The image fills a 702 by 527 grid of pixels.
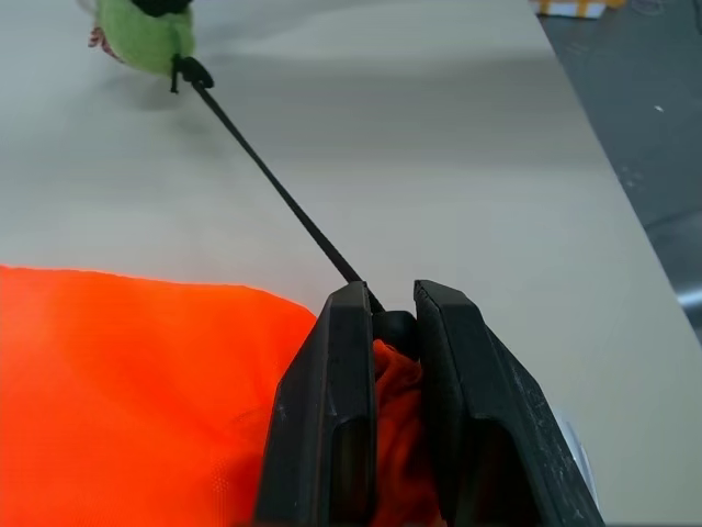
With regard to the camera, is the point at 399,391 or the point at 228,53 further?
the point at 228,53

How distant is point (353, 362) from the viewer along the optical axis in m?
0.067

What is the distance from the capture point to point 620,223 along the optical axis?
16.7cm

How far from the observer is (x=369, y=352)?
68 mm

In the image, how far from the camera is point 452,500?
2.51 inches

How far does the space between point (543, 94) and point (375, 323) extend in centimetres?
18.2

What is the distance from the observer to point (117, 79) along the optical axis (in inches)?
9.26

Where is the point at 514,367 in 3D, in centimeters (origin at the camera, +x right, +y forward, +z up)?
(2.6, 6.8, -1.6)

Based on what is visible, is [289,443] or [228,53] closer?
[289,443]

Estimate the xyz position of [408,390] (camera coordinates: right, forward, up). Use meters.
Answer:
(0.011, 0.080, -0.023)

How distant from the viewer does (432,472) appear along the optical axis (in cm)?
7.1

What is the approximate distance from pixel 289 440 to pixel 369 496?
0.046 ft

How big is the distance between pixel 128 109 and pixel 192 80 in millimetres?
46

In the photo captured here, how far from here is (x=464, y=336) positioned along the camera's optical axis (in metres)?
0.071

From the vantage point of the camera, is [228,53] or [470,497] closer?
[470,497]

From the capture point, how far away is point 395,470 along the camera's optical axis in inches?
2.81

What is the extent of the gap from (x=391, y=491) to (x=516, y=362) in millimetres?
29

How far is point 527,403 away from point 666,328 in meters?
0.111

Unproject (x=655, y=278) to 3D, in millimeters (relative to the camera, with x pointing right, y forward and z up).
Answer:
(109, 153, -4)

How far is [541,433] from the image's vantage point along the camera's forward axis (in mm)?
60
